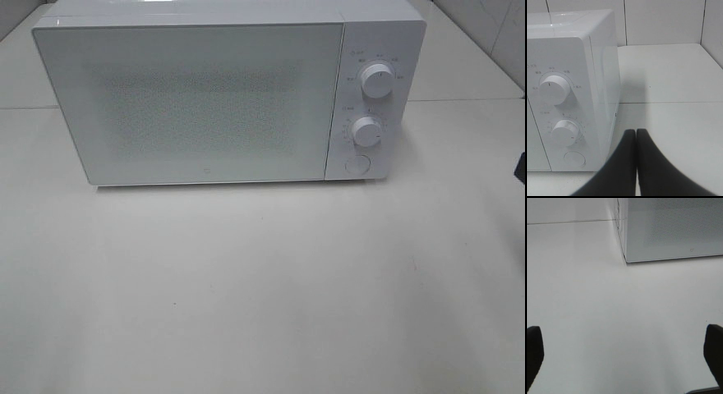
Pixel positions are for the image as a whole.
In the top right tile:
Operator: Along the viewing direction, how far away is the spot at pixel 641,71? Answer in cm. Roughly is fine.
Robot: 58 centimetres
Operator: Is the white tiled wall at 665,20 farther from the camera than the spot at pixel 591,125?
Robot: yes
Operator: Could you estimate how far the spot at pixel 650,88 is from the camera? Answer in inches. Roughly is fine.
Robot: 19 inches
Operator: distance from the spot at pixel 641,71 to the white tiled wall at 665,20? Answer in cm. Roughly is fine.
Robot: 25 centimetres
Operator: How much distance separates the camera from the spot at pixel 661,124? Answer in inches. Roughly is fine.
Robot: 15 inches
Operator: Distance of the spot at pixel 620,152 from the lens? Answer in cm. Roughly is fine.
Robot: 9 centimetres
